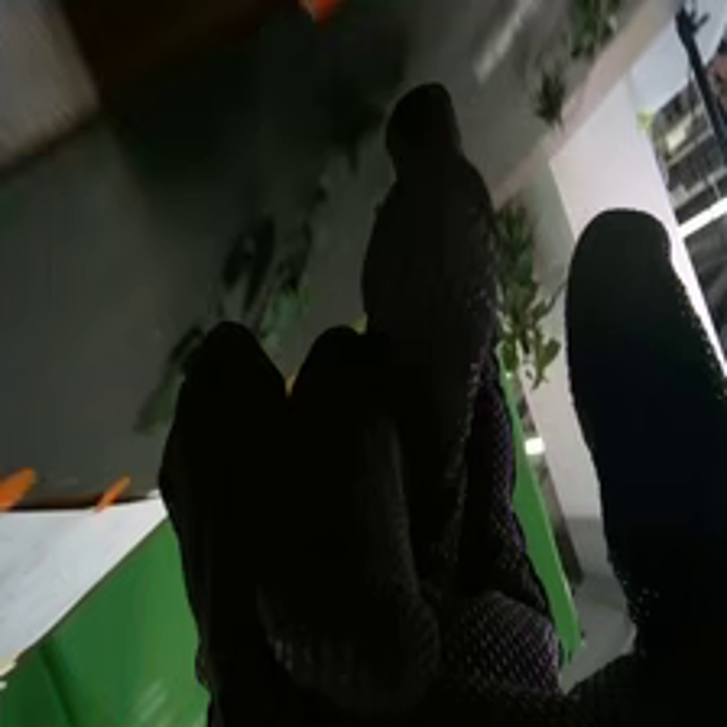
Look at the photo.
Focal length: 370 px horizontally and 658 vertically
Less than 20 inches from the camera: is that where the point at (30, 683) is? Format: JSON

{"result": false}

